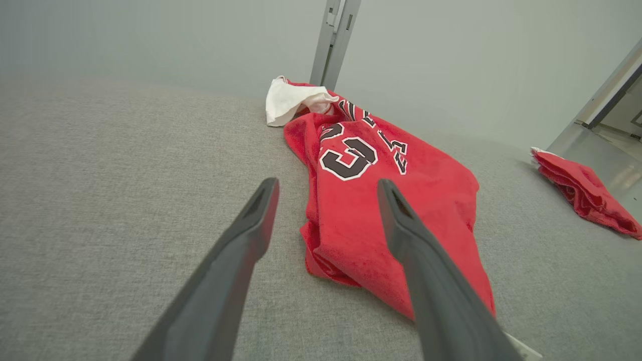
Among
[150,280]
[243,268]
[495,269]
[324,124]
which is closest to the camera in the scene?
[243,268]

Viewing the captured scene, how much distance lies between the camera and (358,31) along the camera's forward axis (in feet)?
2.054

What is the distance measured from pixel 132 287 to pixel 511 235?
363mm

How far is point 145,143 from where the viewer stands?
0.243 m

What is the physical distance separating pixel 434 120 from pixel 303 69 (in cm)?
46.9

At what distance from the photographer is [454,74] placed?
2.393 feet

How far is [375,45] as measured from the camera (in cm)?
65.1

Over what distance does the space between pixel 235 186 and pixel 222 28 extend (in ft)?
1.726

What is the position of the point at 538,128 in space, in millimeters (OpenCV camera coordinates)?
(822, -165, 896)

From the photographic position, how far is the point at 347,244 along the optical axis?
16.0 cm

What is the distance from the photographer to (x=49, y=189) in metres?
0.180

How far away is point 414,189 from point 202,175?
0.649 feet

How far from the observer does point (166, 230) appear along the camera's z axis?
179 millimetres

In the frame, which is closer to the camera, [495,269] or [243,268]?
[243,268]

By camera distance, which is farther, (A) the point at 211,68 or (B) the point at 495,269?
(A) the point at 211,68

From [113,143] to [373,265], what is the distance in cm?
26.4

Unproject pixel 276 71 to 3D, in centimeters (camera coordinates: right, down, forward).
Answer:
(-12.1, -26.9, 65.5)

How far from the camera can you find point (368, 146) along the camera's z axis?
0.266 meters

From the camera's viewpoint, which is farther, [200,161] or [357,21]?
[357,21]

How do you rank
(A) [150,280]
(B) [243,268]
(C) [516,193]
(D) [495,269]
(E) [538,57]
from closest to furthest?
(B) [243,268] < (A) [150,280] < (D) [495,269] < (C) [516,193] < (E) [538,57]

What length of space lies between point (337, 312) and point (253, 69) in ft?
2.078

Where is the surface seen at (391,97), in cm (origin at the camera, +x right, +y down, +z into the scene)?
(21.7, -22.9, 75.1)

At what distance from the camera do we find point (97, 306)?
136 millimetres
